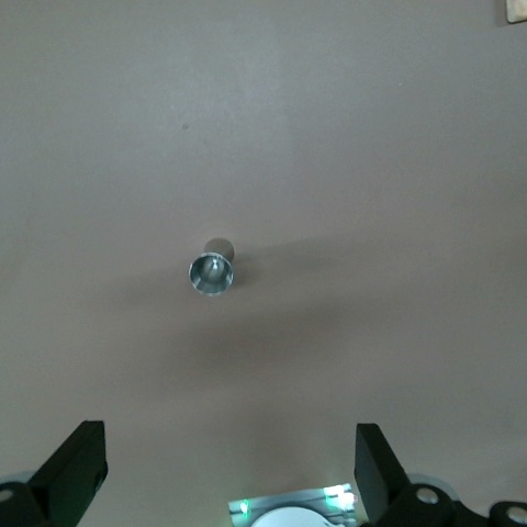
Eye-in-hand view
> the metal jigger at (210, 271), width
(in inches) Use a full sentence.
A grasp on the metal jigger at (210, 271) requires a jaw opening of about 2.1 inches.
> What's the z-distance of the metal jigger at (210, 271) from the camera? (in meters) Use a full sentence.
Measured from the camera, the metal jigger at (210, 271) is 0.557 meters away.
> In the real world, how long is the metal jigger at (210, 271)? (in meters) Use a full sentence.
The estimated length of the metal jigger at (210, 271) is 0.077 meters.
